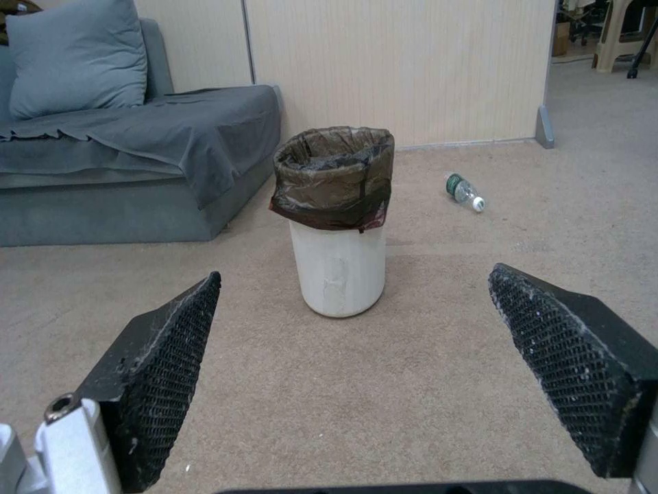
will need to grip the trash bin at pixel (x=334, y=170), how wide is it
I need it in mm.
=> About 180 mm, judging by the image.
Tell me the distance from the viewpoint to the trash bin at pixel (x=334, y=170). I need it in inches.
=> Looks like 22.2 in.
